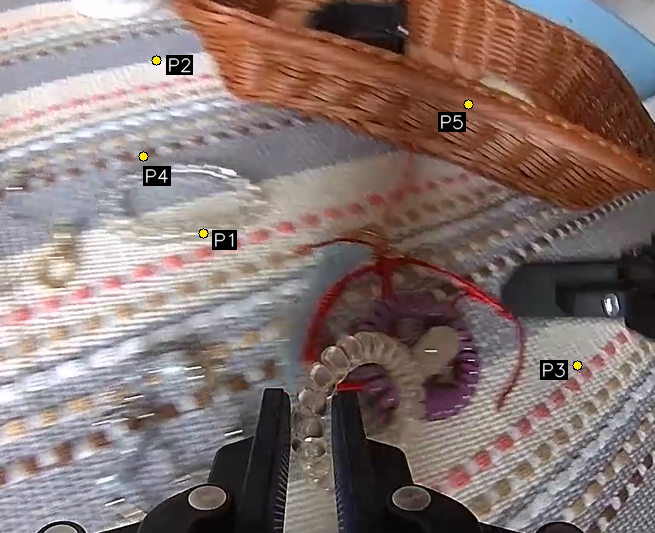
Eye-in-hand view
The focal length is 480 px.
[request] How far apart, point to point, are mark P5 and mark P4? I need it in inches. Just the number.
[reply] 6.1
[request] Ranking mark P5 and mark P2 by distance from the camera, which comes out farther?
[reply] mark P2
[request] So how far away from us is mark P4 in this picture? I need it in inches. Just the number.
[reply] 8.6
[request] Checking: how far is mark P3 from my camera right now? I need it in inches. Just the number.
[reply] 8.0
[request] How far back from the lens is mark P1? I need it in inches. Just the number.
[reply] 7.8
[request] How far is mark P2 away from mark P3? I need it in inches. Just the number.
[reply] 11.5
